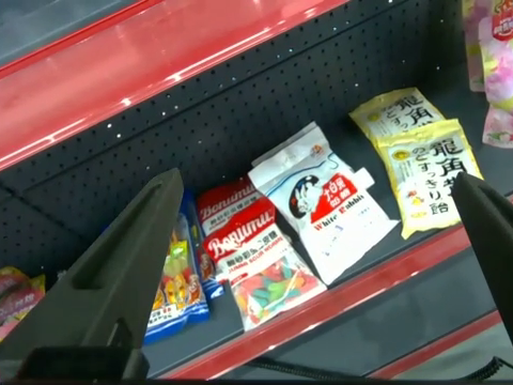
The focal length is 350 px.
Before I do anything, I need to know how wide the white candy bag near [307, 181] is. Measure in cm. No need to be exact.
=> 12 centimeters
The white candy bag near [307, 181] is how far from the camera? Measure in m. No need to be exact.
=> 0.54 meters
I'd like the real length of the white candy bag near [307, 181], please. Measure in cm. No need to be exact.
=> 21 centimeters
